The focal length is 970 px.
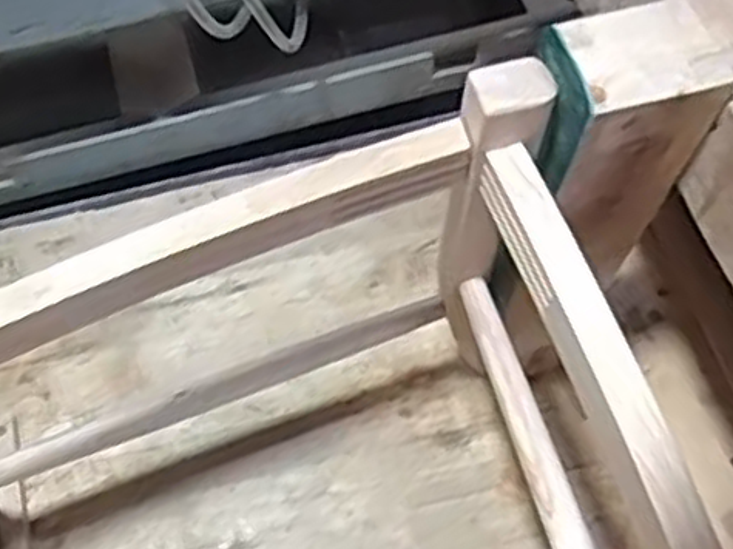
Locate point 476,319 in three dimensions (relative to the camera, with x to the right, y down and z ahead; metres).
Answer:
(0.076, 0.031, 0.704)

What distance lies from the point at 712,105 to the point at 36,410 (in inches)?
25.57

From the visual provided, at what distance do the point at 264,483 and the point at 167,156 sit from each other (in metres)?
0.35

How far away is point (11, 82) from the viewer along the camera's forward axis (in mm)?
1172

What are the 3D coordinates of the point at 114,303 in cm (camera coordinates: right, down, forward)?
(-13.9, 1.6, 53.0)

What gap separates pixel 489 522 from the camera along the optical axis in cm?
88.1

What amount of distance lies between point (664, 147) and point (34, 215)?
65.9 cm

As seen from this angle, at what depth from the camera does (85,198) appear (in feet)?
3.27

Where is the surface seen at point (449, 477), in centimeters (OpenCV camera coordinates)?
(7.1, 17.8, 89.8)

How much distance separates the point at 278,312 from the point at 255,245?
40.4 centimetres

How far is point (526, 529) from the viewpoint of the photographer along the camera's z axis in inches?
34.61

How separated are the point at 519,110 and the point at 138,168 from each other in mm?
583

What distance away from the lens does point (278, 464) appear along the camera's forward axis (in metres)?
0.90

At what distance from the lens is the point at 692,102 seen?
0.53 meters

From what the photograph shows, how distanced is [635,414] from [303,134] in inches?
24.11

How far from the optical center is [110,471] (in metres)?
0.88

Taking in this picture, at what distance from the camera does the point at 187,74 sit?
1.06 m

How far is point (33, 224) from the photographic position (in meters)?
0.98
